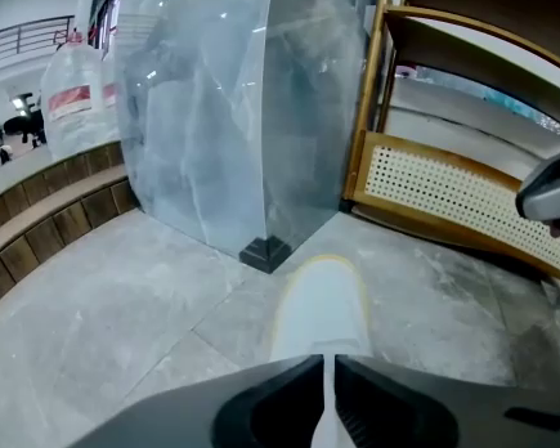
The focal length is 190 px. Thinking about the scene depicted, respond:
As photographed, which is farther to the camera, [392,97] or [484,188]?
[392,97]

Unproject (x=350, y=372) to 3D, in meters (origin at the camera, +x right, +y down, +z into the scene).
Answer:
(0.031, 0.072, 0.072)

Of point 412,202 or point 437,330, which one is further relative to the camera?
point 412,202

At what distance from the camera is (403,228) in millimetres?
383

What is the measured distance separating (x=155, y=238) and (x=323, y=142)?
38.7 centimetres

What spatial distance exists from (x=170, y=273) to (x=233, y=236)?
0.12 meters

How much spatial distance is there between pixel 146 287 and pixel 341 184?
44.0 centimetres

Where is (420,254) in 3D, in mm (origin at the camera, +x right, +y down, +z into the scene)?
(280, 54, 321)

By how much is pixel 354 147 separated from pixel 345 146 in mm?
22

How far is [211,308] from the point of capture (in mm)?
241

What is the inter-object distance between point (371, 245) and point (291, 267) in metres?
0.17

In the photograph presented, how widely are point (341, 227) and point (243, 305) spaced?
0.910ft

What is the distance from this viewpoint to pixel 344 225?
1.391 ft

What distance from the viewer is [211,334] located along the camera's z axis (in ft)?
0.68

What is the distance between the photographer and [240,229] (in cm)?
28.6

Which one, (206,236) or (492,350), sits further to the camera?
(206,236)

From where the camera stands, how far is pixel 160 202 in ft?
1.41

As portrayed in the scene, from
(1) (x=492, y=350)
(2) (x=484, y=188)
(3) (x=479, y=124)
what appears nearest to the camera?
(1) (x=492, y=350)

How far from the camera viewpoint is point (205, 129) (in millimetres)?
248

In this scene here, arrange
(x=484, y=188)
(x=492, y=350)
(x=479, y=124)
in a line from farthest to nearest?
(x=479, y=124) → (x=484, y=188) → (x=492, y=350)

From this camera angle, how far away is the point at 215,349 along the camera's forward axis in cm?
18.9

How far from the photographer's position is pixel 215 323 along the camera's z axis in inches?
8.61

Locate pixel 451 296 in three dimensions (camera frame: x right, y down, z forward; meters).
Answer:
(0.268, 0.109, 0.216)
